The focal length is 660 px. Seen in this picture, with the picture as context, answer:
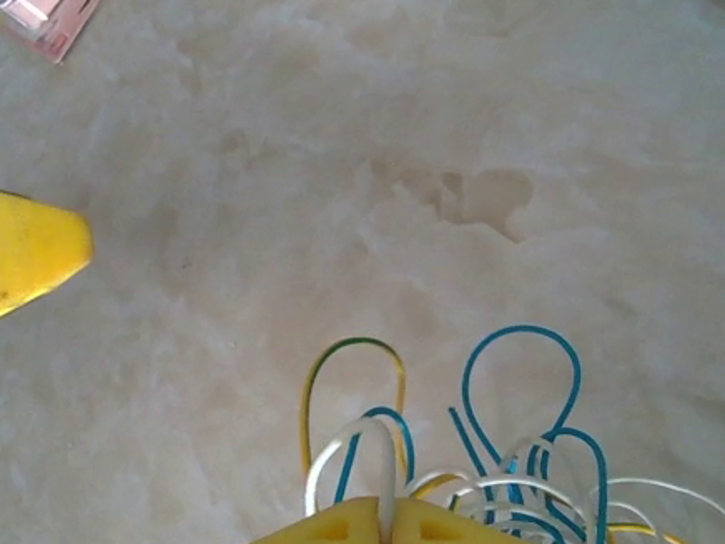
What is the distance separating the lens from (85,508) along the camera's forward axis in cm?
30.4

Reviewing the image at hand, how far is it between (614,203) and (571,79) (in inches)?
2.26

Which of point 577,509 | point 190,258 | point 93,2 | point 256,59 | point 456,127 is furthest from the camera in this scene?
point 93,2

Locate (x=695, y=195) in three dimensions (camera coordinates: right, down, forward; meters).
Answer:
(0.110, -0.025, 0.213)

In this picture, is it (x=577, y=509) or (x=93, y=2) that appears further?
(x=93, y=2)

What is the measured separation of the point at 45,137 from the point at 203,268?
20.1 centimetres

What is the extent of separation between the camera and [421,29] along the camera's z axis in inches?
11.83

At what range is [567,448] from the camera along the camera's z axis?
0.676ft

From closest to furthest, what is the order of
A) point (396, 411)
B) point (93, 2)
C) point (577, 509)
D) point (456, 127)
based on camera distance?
point (577, 509) < point (396, 411) < point (456, 127) < point (93, 2)

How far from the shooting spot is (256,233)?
1.013 ft

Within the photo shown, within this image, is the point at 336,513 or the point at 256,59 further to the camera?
the point at 256,59

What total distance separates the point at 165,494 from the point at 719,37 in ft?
0.927

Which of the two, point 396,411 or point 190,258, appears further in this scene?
point 190,258

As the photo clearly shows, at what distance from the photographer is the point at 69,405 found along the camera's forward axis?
33.5 centimetres

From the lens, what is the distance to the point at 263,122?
1.094 ft

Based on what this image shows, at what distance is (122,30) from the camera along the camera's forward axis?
437mm

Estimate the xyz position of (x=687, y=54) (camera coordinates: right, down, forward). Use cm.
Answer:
(11.6, -7.8, 23.1)

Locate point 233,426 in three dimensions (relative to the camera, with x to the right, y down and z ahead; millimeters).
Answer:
(-55, 66, 277)

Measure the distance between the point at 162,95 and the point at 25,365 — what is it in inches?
6.75

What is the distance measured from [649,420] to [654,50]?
0.441ft

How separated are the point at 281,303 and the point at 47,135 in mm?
255

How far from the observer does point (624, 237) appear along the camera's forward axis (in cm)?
22.0

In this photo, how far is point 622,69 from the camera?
0.242 m
